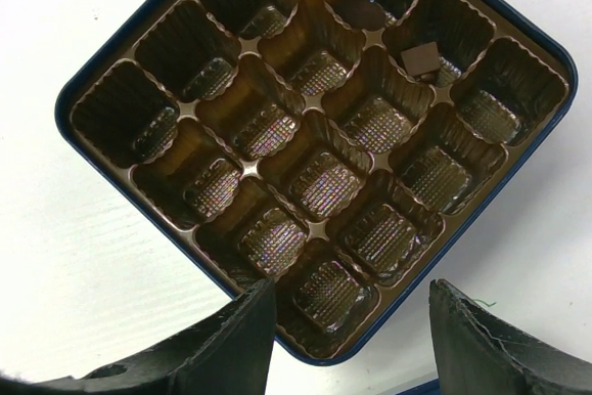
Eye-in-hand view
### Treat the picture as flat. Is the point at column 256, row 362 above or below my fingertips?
Below.

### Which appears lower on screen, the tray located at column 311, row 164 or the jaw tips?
The jaw tips.

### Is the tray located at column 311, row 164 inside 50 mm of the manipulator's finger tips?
No.

